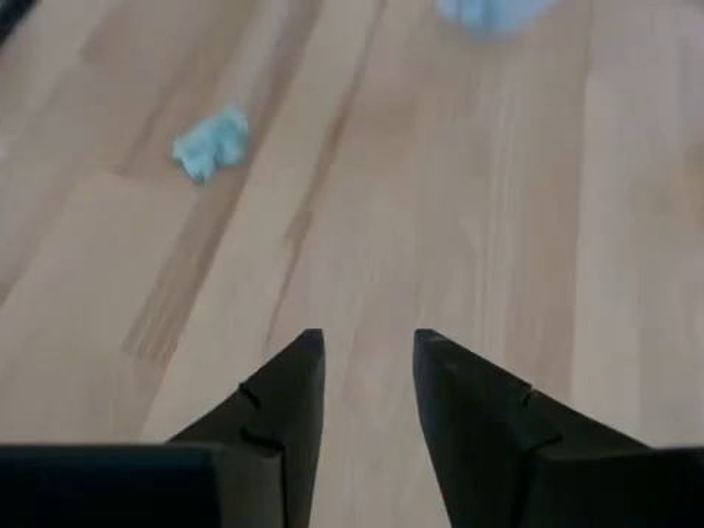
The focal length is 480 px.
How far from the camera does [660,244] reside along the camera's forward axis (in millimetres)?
367

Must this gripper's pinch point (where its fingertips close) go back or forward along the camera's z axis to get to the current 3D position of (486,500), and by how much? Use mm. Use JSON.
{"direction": "back", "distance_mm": 39}

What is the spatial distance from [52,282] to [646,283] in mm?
385

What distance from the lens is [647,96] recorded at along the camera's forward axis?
43.4 cm

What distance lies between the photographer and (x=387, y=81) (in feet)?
1.196

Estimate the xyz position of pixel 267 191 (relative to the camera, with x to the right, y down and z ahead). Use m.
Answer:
(-0.054, -0.046, 0.301)

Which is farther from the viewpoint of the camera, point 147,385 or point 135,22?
point 135,22

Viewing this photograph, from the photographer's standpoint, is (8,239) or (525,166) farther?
(525,166)

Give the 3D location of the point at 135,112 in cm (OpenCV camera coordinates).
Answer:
(-14.1, -9.9, 30.0)

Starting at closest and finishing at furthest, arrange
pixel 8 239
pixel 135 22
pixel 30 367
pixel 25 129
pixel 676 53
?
1. pixel 30 367
2. pixel 8 239
3. pixel 25 129
4. pixel 135 22
5. pixel 676 53

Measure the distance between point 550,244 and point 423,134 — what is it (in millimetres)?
119

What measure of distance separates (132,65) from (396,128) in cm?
18.8

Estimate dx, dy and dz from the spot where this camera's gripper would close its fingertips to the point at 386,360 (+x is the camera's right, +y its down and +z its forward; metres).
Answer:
(0.016, 0.036, 0.167)

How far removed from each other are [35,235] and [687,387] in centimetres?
41.3

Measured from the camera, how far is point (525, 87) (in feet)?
1.311

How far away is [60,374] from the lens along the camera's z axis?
0.229 m

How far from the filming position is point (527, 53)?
417mm

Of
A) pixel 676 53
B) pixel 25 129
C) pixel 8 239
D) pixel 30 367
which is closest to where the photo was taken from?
pixel 30 367

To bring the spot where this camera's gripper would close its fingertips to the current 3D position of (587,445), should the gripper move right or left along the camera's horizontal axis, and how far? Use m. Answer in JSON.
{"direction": "right", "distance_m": 0.025}

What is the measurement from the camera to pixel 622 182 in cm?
38.3

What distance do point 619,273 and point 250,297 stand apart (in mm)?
259

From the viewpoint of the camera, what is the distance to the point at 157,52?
0.323 meters

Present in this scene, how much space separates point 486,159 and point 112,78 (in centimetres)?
26.8

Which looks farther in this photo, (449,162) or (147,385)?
(449,162)

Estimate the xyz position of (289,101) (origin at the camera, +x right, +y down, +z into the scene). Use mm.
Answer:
(-45, -115, 334)

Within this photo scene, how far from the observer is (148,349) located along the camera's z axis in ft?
0.804

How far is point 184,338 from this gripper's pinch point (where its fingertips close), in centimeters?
17.3
